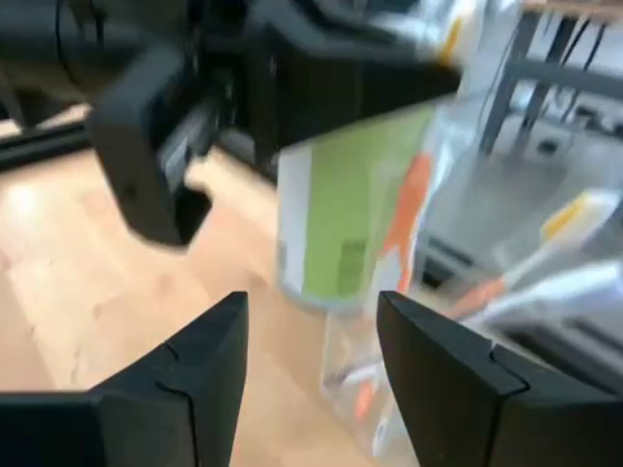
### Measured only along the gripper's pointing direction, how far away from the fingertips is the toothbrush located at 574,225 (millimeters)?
77mm from the fingertips.

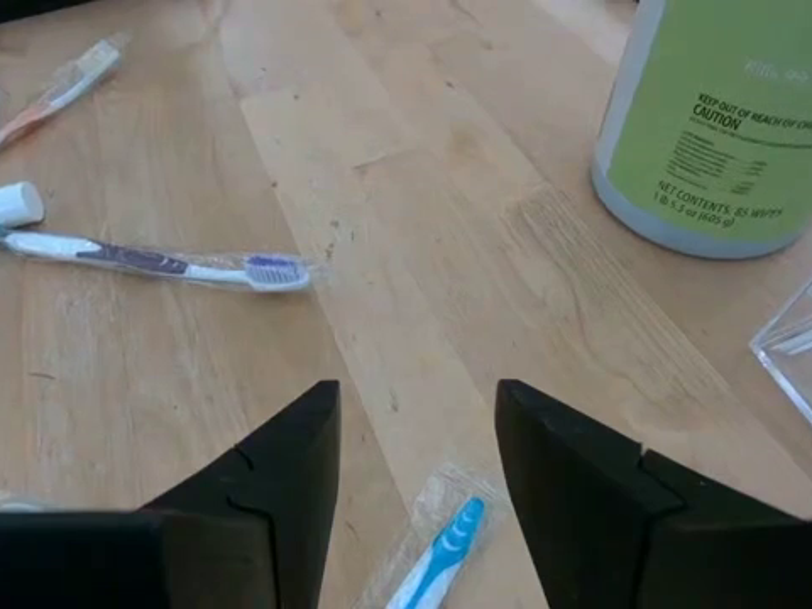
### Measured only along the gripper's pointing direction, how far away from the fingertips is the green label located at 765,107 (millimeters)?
111mm from the fingertips.

